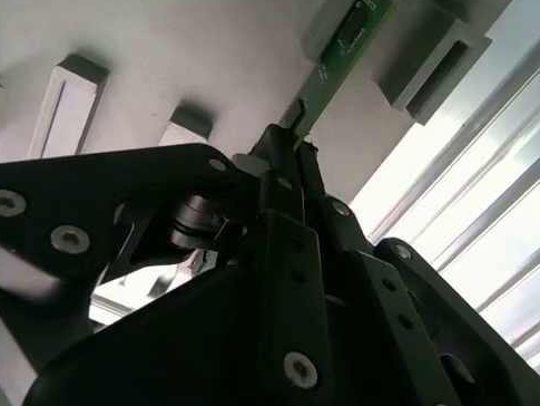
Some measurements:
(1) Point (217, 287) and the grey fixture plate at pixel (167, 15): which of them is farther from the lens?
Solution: Between point (217, 287) and the grey fixture plate at pixel (167, 15), the one lying at greater depth is the grey fixture plate at pixel (167, 15).
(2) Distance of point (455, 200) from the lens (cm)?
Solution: The picture puts point (455, 200) at a depth of 21.4 centimeters.
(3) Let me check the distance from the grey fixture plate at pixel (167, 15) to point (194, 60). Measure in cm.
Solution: Taking depth into account, the grey fixture plate at pixel (167, 15) and point (194, 60) are 1.9 centimeters apart.
